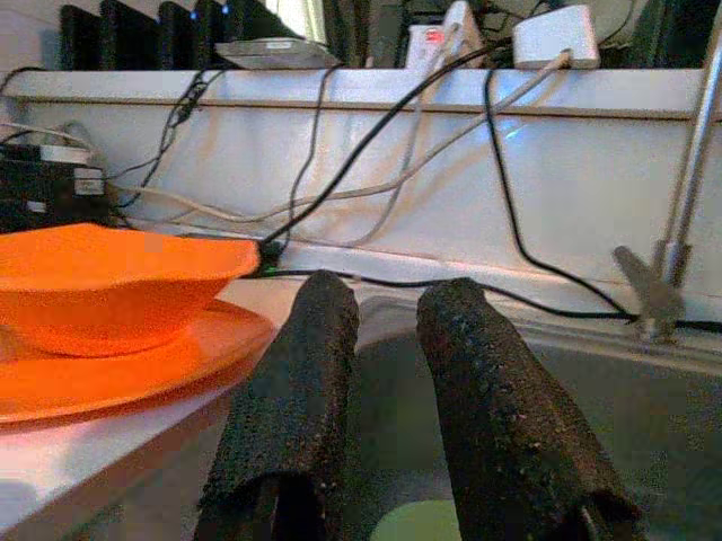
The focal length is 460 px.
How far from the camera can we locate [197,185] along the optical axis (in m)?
0.605

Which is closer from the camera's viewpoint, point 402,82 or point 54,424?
point 54,424

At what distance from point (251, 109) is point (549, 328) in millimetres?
426

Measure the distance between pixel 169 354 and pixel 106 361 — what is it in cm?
3.5

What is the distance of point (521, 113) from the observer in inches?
17.61

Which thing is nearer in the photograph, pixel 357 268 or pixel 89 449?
pixel 89 449

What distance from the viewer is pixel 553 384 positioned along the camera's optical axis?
2.66 inches

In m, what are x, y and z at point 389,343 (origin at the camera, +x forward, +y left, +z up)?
(0.377, -0.024, -0.066)

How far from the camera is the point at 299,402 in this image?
2.44 inches

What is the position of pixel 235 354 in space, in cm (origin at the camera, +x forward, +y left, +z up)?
(26.2, 7.3, -5.2)

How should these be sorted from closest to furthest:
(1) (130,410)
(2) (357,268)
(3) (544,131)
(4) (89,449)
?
(4) (89,449) < (1) (130,410) < (3) (544,131) < (2) (357,268)

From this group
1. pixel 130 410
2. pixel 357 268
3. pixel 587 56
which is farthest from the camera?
pixel 357 268

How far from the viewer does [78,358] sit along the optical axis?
10.40 inches

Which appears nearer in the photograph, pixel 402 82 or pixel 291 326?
pixel 291 326

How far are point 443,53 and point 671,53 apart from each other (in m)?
0.246

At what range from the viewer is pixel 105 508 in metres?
0.164

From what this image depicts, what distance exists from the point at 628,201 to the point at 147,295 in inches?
17.01

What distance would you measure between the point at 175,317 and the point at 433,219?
1.040 ft

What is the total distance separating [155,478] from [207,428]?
3.8 cm

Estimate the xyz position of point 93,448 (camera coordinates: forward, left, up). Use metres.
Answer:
(0.199, 0.119, -0.082)

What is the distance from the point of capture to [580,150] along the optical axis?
44.4cm

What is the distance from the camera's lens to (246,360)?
27.5 centimetres

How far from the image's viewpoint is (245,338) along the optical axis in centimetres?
29.2
